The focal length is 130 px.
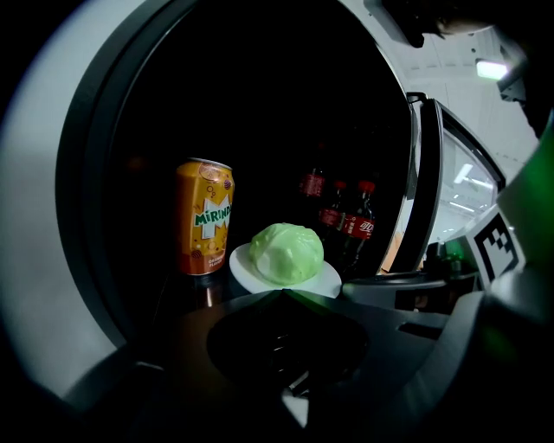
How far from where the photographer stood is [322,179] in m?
0.197

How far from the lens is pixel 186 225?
3.30 inches

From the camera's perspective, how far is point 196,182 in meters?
0.079
